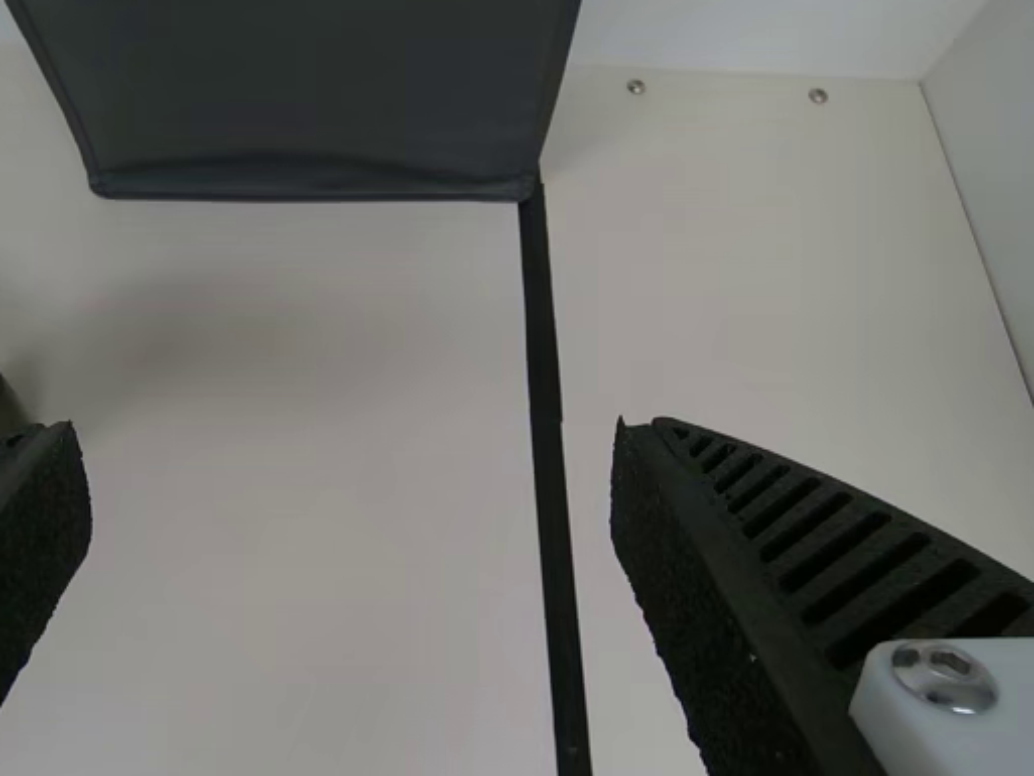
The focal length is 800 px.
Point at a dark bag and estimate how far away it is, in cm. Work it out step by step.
Location: (228, 51)
Edges: (35, 54), (565, 54)
Apparent size = 565 - 35 = 530 px
Actual size ≈ 28.9 cm
Depth = focal length × actual size / apparent size = 800 × 28.9 / 530 = 43.6 cm
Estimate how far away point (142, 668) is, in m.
0.403
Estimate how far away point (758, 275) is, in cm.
52.5
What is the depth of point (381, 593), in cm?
42.4
